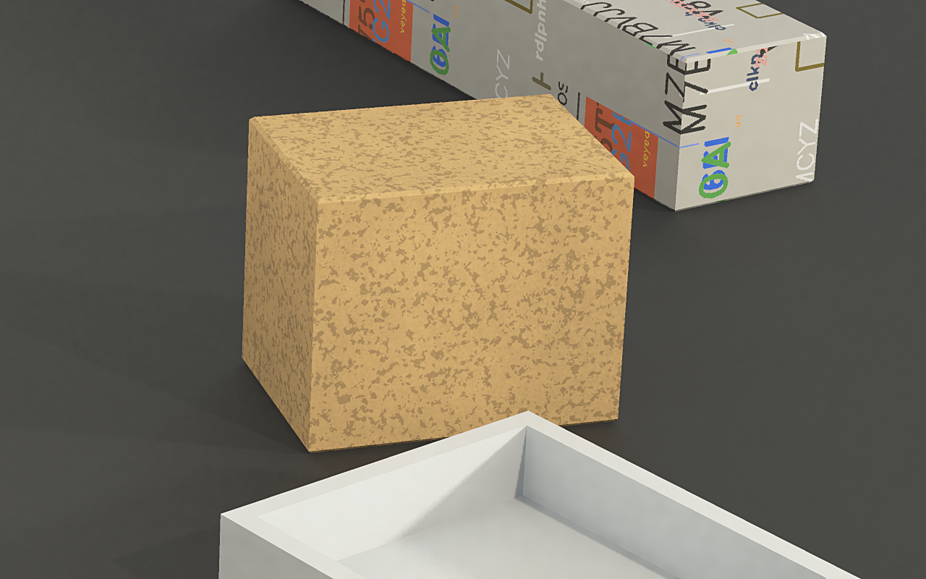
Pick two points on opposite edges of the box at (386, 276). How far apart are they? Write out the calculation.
Physical span ≈ 8.3 cm
Opposite edges: (243, 287), (628, 258)
Span in the image = sqrt((628 - 243)^2 + (287 - 258)^2) = 386 px
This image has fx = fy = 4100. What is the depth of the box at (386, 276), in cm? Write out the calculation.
Distance from the camera = focal length * physical span / span in the image = 4100 * 8.3 / 386 = 88.2 cm
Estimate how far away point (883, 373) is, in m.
0.878
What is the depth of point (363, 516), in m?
0.778
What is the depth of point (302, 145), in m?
0.832
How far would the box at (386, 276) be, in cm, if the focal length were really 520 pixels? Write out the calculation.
Distance from the camera = focal length * physical span / span in the image = 520 * 8.3 / 386 = 11.2 cm
